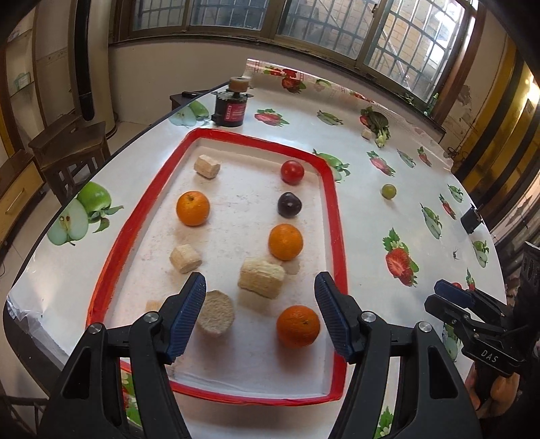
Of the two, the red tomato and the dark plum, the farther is the red tomato.
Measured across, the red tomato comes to three centimetres.
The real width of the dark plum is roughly three centimetres.
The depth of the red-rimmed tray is twenty-three centimetres.
